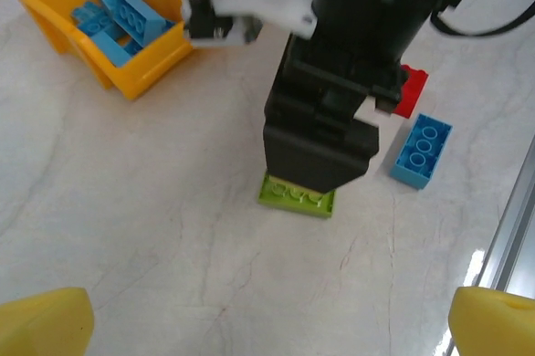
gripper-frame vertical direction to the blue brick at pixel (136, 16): up
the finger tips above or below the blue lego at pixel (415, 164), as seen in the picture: below
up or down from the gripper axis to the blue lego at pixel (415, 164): down
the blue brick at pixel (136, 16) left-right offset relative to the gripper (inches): 5 left
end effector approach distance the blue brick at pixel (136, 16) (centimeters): 33
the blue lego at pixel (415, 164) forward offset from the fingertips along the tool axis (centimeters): 21
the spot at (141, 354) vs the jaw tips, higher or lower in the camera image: lower
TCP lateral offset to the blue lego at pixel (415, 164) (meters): 0.12 right
